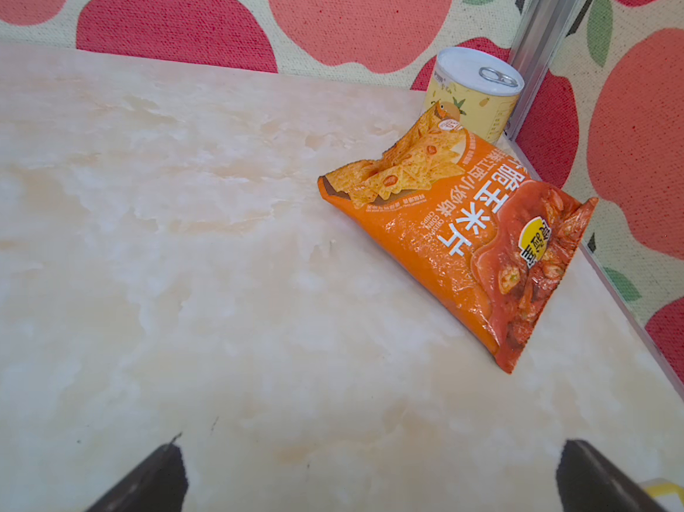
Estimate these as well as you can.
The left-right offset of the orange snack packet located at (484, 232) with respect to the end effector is 68 mm to the right.
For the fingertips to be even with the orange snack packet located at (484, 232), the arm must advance 143 mm.
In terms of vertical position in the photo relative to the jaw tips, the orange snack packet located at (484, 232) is further up.
